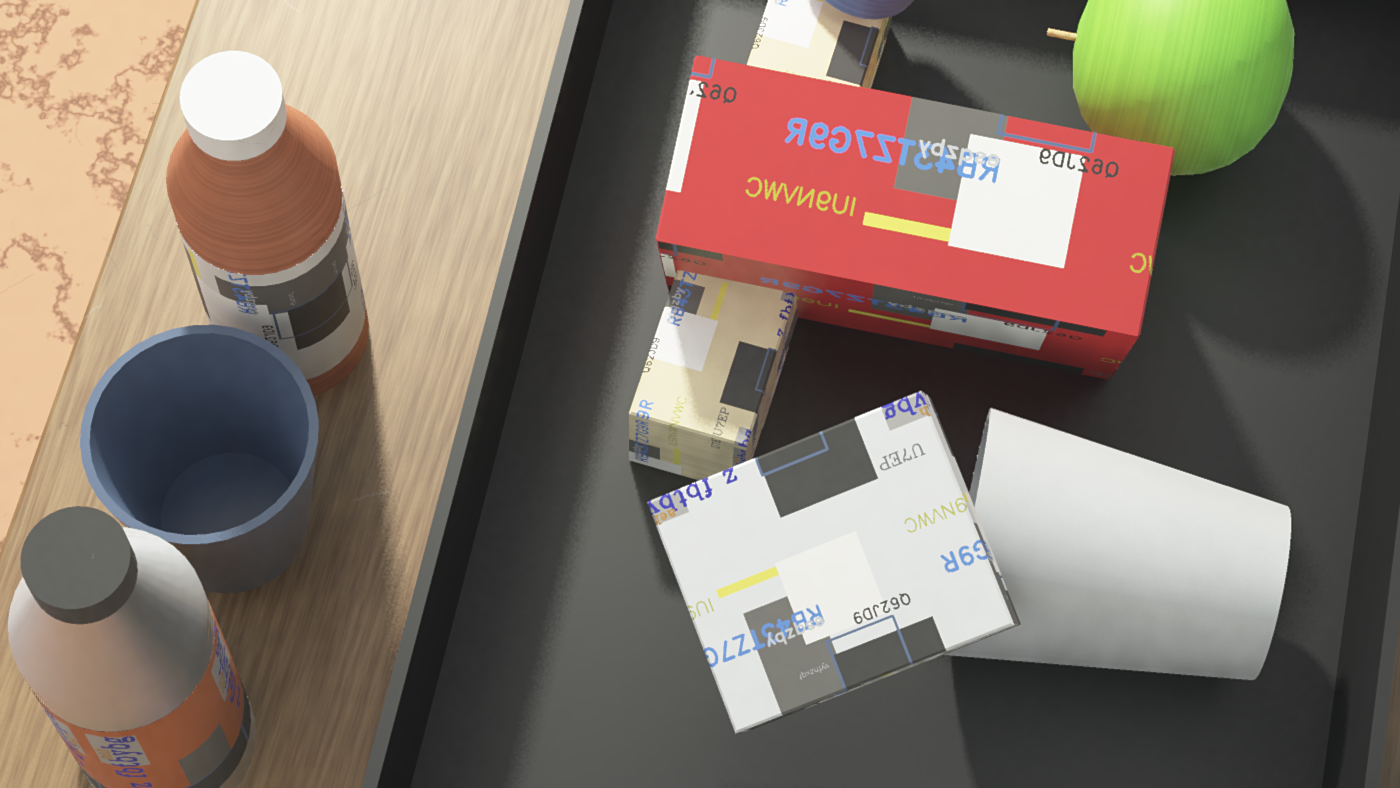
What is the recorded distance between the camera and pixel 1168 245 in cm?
103.8

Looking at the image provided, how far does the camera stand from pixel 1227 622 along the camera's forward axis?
36.09 inches

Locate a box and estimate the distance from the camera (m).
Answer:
[916, 215], 0.940 m

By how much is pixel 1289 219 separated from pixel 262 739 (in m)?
0.402

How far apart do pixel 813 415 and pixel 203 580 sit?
21.4 centimetres

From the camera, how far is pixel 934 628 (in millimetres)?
880

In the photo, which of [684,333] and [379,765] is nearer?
[379,765]

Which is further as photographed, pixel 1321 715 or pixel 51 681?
pixel 1321 715

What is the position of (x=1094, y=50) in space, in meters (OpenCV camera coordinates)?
(0.135, -0.117, 1.000)

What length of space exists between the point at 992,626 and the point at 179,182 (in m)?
0.282

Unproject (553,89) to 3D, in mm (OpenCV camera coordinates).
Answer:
(-49, -101, 976)

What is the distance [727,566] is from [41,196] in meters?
0.952

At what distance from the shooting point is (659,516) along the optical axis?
2.945 ft

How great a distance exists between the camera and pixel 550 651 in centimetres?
97.4

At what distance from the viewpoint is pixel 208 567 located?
0.942m

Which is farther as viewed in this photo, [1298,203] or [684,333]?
[1298,203]

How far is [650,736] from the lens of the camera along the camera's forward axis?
963 mm

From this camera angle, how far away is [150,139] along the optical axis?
3.444ft
